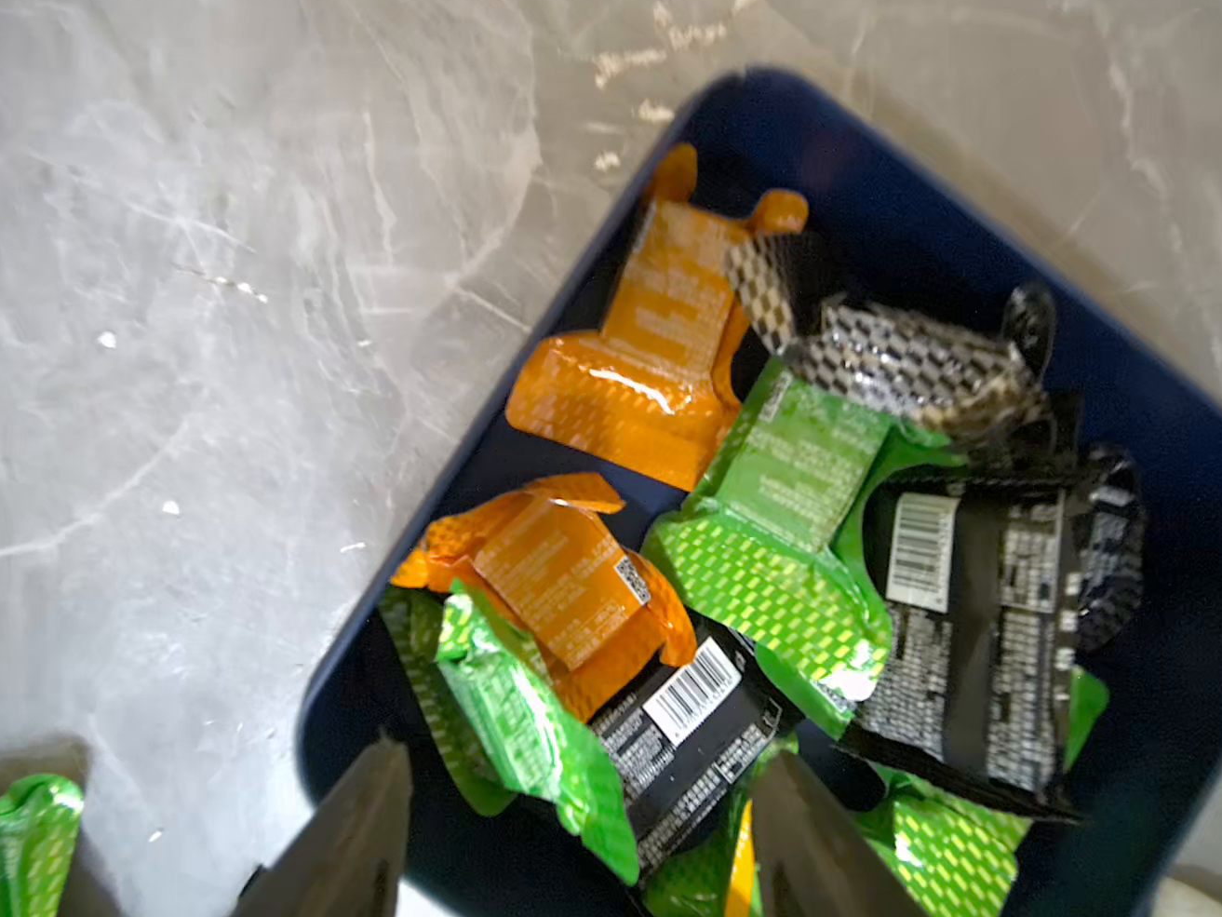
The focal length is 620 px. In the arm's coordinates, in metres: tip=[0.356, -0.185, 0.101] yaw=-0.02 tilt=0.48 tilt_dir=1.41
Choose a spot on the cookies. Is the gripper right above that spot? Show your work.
Cookies: pixel (761, 510)
Where the gripper would land: (547, 627)
Gap right in the image ~ 0.058 m
Gap up in the image ~ 0.030 m
Image right, in the arm's axes = (cos(yaw), sin(yaw)) = (cos(-0.02), sin(-0.02)) = (1.000, -0.020)
Image up, in the arm's axes = (-sin(yaw), cos(yaw)) = (0.020, 1.000)
Move = gap right * image right + gap up * image up = 0.058 * (1.000, -0.020) + 0.030 * (0.020, 1.000) = (0.059, 0.029) m
New position = tip + move = (0.356, -0.185) + (0.059, 0.029) = (0.415, -0.156) m
Length of the move = sqrt(0.059**2 + 0.029**2) = 0.066 m
Lined up (within 0.02 m)? 0.066 >= 0.02, so no
